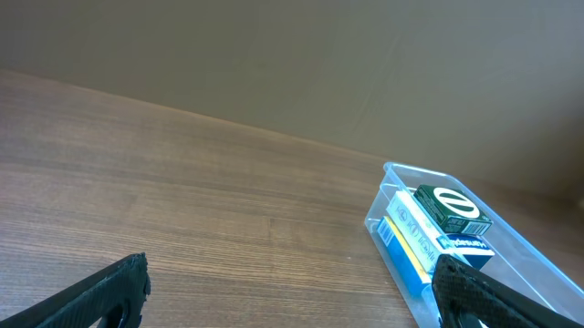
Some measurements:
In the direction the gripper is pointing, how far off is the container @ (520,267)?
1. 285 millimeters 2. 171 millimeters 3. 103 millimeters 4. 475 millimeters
2
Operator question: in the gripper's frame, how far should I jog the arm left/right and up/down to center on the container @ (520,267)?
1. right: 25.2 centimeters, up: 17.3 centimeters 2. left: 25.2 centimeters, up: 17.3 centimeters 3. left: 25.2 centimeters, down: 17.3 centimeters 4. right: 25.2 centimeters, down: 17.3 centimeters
4
